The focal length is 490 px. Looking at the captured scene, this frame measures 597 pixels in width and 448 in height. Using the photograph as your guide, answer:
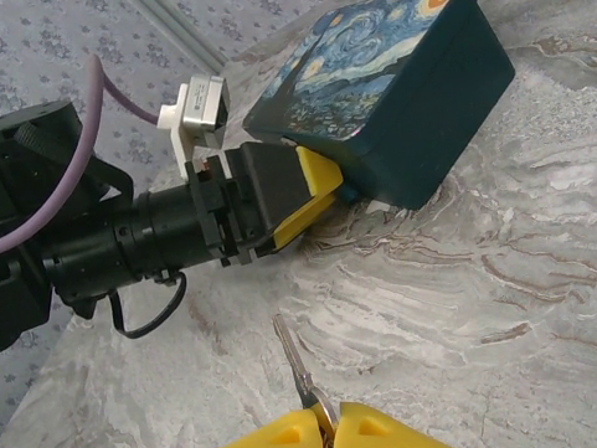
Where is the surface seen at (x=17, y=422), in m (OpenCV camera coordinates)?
(-0.352, 0.250, 0.607)

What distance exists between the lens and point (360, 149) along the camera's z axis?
277mm

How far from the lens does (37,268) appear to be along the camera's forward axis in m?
0.299

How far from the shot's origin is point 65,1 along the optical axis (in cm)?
81.1

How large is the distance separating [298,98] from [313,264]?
122mm

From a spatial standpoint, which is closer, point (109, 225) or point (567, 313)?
point (567, 313)

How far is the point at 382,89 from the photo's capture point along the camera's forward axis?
0.278 metres

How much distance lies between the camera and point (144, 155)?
86.7 centimetres

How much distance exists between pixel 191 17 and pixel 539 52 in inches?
28.89

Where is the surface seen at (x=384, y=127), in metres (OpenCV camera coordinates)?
(0.049, -0.055, 0.278)

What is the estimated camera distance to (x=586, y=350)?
191 millimetres

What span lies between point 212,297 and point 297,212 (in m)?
0.167

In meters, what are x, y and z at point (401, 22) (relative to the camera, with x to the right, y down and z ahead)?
(0.065, -0.127, 0.310)

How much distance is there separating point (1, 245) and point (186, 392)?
177 millimetres

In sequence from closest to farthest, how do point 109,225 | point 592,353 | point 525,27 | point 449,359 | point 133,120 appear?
point 592,353 < point 449,359 < point 109,225 < point 525,27 < point 133,120

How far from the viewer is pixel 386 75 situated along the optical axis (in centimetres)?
28.5

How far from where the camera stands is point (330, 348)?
0.976 feet

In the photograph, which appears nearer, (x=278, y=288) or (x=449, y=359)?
(x=449, y=359)

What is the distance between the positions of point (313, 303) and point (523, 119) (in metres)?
0.180

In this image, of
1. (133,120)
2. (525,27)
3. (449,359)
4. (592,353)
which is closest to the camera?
(592,353)

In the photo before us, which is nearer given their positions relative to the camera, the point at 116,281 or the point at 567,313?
the point at 567,313

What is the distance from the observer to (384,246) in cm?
31.8

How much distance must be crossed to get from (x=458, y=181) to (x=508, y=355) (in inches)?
4.92
